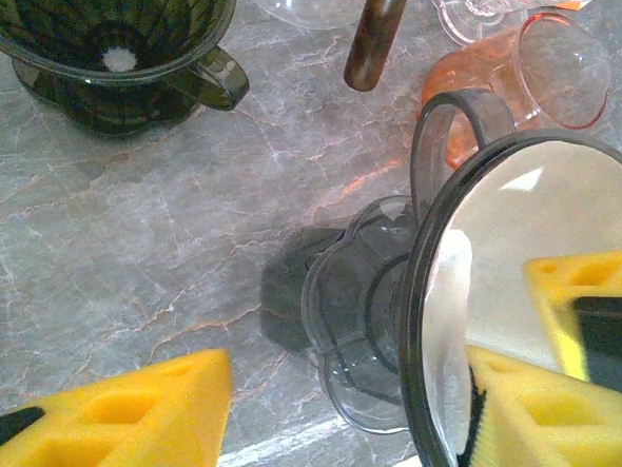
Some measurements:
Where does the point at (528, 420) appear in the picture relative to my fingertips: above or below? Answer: Below
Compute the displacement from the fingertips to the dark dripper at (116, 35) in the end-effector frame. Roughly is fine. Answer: Left: 5 in / up: 2 in / forward: 7 in
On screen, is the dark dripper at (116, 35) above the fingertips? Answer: Yes
